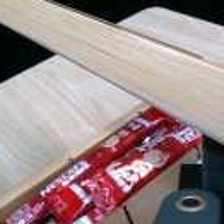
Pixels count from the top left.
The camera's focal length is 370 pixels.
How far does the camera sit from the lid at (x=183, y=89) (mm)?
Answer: 80 mm, roughly.
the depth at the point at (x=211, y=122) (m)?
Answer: About 0.074 m.
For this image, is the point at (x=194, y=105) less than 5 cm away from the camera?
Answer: no
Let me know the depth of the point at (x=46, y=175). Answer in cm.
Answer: The point at (x=46, y=175) sits about 29.1 cm away.
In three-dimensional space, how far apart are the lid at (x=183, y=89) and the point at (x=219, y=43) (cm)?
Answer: It comes to 47.3 cm.
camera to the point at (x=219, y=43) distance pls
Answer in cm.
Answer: Depth: 52.2 cm.
